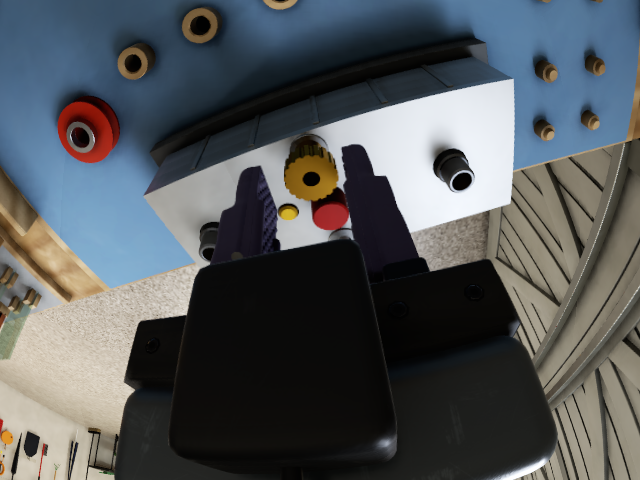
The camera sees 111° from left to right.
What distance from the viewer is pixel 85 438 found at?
4.233 metres

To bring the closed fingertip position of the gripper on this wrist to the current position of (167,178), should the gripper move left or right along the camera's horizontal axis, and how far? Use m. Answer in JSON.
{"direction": "left", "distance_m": 0.093}

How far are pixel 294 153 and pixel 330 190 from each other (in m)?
0.026

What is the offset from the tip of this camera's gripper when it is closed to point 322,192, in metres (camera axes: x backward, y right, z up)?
(-0.011, 0.007, -0.005)

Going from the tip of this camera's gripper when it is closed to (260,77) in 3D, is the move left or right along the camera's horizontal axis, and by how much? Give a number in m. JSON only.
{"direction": "left", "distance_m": 0.036}

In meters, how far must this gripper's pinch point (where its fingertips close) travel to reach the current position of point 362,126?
0.049

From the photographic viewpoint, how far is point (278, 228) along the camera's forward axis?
0.221 m

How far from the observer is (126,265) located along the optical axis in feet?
1.092

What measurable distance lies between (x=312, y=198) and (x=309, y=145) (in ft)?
0.095

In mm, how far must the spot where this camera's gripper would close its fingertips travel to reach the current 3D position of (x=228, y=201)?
70

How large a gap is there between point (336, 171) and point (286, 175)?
0.96 inches

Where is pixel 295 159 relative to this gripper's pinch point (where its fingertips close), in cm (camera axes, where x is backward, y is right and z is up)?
(0.3, -0.5, 0.9)

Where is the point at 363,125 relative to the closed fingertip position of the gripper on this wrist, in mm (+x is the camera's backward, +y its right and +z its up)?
(-18, 30, 34)

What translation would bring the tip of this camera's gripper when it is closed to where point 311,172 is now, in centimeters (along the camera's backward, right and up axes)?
(-1.8, 0.2, 0.7)

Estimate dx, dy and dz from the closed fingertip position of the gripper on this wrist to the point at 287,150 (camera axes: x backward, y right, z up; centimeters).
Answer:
(-2.6, -1.2, 2.2)

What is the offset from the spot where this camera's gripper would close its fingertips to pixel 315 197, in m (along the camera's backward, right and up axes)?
(-0.013, 0.004, -0.007)

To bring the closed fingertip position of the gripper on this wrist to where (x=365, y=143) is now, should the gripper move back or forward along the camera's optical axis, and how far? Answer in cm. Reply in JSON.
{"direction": "forward", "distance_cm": 2.6}

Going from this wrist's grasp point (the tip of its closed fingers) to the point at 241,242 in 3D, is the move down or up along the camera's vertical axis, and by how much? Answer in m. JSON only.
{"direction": "down", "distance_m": 0.030}

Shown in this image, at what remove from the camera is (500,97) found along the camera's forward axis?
0.162 metres

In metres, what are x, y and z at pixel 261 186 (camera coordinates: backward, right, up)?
(-0.139, -0.025, 0.023)
